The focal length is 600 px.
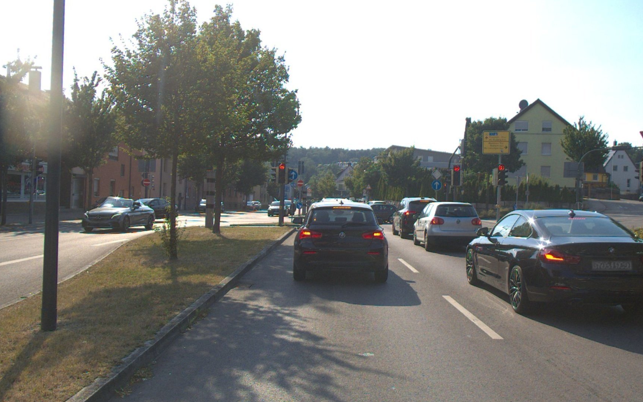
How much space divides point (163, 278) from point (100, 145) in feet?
103

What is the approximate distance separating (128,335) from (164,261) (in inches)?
273

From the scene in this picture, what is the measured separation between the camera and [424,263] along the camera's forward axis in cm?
1442

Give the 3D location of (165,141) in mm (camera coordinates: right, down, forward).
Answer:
(-3095, -1116, 11945)

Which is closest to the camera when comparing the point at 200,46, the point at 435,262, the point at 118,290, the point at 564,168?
the point at 118,290

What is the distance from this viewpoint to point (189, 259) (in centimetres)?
1322

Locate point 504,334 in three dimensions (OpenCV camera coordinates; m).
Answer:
(2.11, 1.46, 6.87)

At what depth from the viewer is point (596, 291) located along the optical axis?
722 cm

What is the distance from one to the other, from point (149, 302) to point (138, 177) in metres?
56.0

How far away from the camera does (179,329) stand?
6.53 metres

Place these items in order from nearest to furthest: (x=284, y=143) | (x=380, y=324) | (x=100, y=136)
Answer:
(x=380, y=324)
(x=284, y=143)
(x=100, y=136)

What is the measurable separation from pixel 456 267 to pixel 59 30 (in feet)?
33.5

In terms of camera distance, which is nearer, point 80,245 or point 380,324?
point 380,324

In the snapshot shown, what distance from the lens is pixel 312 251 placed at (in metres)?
10.6

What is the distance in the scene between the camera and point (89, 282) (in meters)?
9.58

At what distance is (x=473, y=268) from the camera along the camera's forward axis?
10969mm

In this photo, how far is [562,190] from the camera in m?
62.1

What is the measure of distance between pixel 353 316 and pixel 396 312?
0.66 metres

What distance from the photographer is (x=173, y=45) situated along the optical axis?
12104 mm

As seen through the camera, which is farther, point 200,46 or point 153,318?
point 200,46

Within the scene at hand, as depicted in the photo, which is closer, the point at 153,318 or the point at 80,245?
the point at 153,318

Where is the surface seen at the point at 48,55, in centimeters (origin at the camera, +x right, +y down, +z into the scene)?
(-264, -134, 587)

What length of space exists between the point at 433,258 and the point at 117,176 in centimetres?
4547
